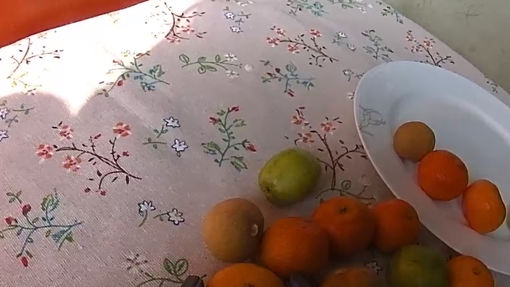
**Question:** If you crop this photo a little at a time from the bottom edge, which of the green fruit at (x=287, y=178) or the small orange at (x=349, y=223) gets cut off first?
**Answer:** the small orange

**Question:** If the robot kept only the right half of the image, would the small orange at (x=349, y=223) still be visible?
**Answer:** yes

